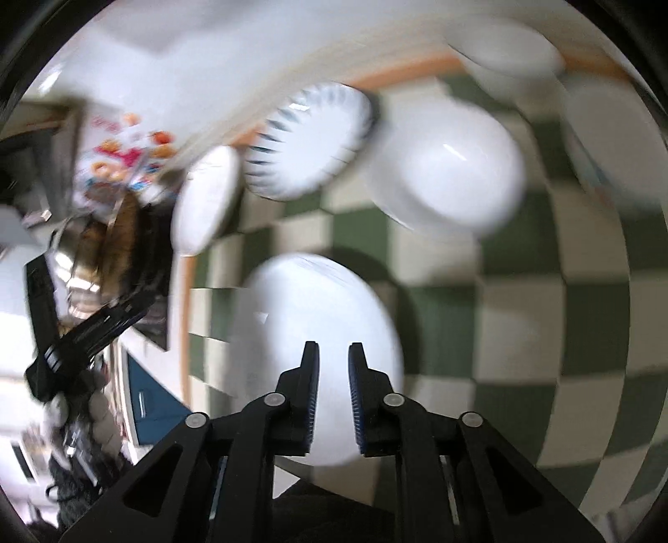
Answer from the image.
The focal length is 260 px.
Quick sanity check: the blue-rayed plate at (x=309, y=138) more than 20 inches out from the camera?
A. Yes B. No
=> B
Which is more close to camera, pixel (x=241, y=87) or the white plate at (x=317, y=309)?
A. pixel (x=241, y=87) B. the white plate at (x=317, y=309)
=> B
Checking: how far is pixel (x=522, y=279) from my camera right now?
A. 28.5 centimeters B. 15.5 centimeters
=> B
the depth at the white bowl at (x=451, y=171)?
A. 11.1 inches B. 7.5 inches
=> B
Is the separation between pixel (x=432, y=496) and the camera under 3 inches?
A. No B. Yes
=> B
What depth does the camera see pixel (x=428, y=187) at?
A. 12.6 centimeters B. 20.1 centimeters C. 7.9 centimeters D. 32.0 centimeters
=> B
